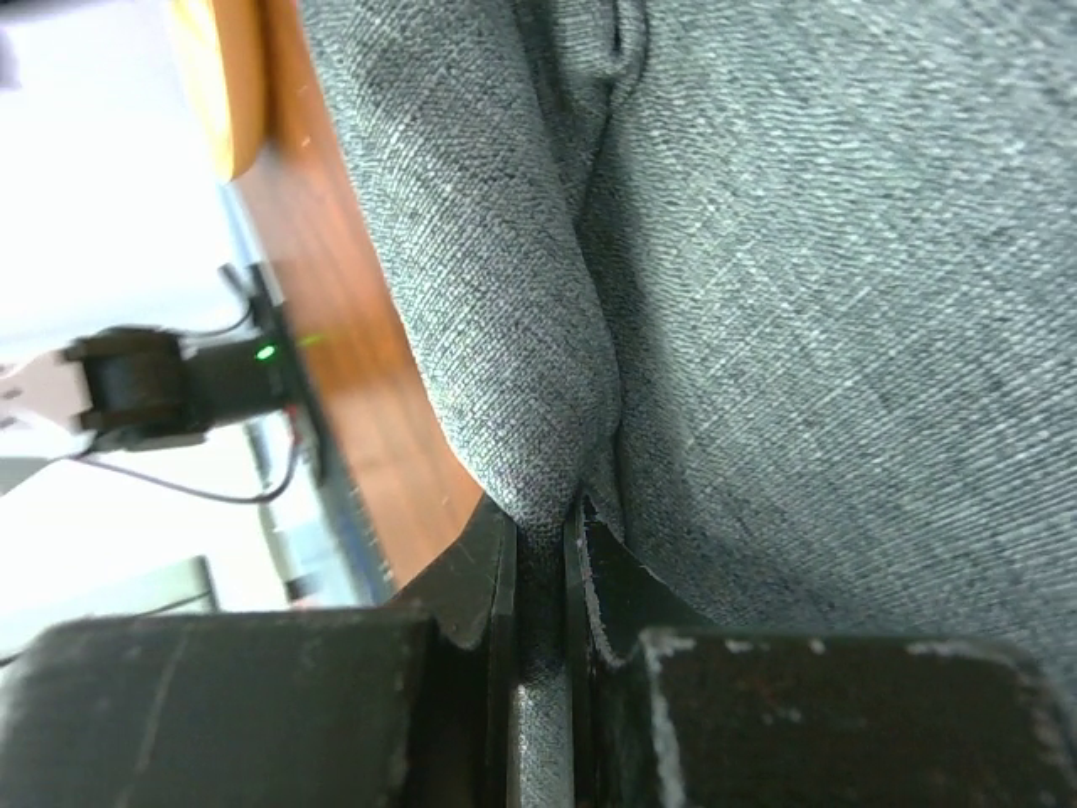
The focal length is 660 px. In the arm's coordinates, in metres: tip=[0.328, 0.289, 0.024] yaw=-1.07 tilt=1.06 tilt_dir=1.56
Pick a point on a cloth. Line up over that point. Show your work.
Cloth: pixel (731, 261)
Where the gripper would land: (607, 472)
Error right in the image ≈ 0.033 m
Error up in the image ≈ 0.056 m
Image right, in the arm's axes = (cos(yaw), sin(yaw)) = (cos(-1.07), sin(-1.07)) = (0.480, -0.877)
Image up, in the arm's axes = (-sin(yaw), cos(yaw)) = (0.877, 0.480)
Move = error right * image right + error up * image up = 0.033 * (0.480, -0.877) + 0.056 * (0.877, 0.480) = (0.065, -0.002) m
New position = tip + move = (0.328, 0.289) + (0.065, -0.002) = (0.393, 0.287) m
Length of the move = sqrt(0.065^2 + (-0.002)^2) = 0.065 m
Lined up already (within 0.02 m)? 0.065 >= 0.02, so no
